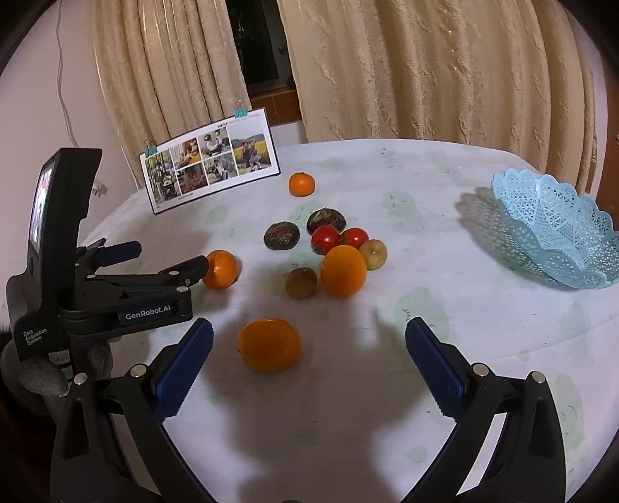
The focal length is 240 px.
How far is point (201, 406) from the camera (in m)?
0.13
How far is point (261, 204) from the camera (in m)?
0.36
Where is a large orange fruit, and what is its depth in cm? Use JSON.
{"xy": [301, 184], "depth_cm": 33.8}
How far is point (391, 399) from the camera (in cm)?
12.1
